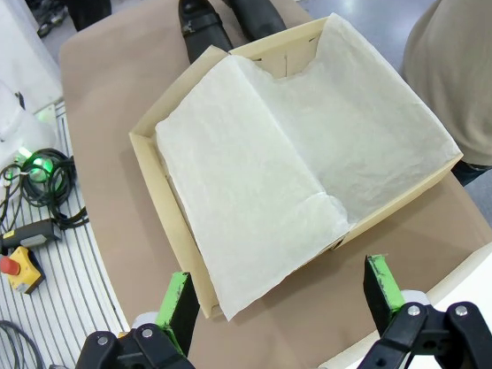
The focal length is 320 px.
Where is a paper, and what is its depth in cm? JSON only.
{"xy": [279, 163], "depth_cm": 40.9}
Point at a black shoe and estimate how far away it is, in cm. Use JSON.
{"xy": [201, 21], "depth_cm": 57.3}
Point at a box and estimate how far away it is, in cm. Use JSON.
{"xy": [283, 54], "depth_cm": 54.7}
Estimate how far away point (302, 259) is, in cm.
34.9
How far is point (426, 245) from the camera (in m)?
0.47
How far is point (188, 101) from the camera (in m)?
0.50
